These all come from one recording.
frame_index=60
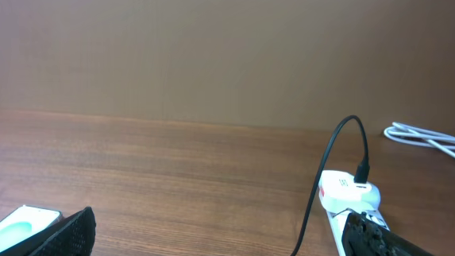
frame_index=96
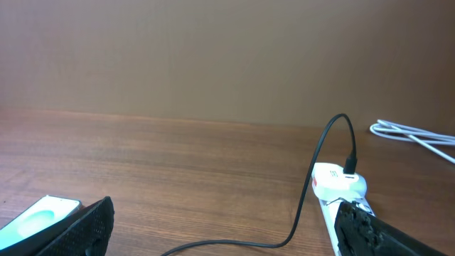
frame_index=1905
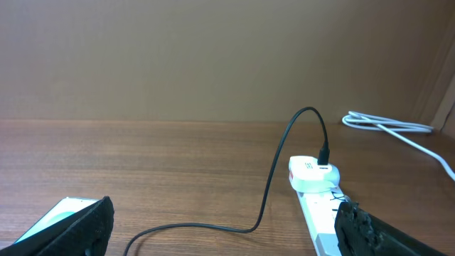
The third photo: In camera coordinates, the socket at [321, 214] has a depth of 31.0 cm.
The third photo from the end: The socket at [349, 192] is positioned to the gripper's right.
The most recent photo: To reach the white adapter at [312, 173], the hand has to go right.
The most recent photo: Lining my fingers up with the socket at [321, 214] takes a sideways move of 12.9 cm to the right.
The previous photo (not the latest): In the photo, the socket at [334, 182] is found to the right of the gripper.
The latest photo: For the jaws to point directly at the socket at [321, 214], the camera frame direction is down.
